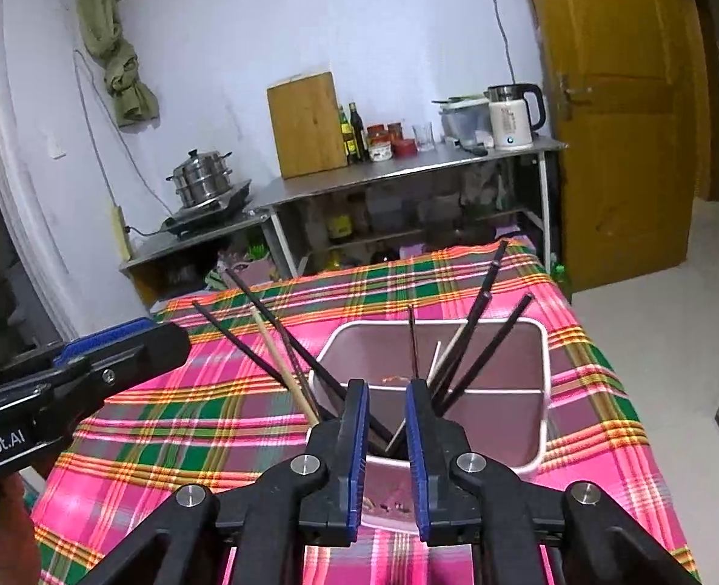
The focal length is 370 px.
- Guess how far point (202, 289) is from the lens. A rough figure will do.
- About 1.50 m.
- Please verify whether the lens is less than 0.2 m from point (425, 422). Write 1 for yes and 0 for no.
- 1
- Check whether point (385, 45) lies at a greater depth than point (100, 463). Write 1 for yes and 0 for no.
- 1
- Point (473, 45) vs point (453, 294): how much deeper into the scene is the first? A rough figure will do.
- About 0.81 m.
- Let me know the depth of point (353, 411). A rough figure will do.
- About 0.10 m.
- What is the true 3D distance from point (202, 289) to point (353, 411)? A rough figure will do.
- About 1.55 m.
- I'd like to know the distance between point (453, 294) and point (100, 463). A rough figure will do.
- About 0.56 m.
